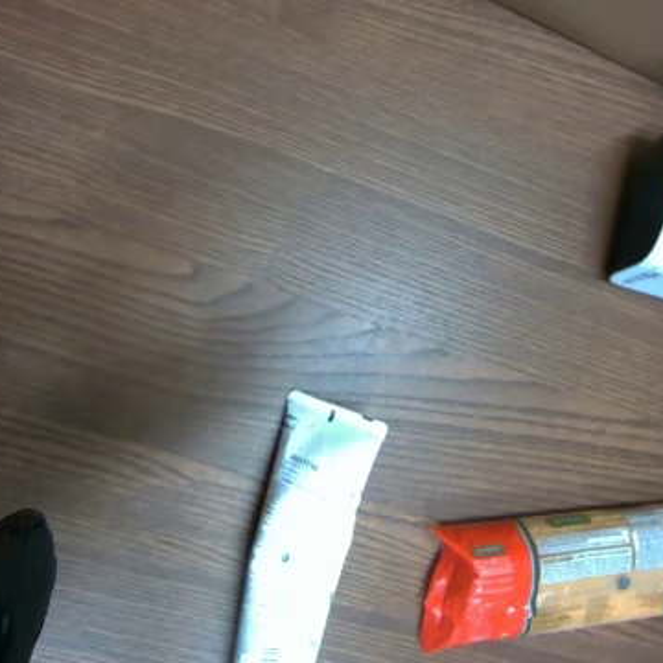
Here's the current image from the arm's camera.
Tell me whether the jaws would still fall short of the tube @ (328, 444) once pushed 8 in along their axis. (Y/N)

Y

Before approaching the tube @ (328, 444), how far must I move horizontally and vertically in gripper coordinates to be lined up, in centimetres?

2 to the left, 17 down

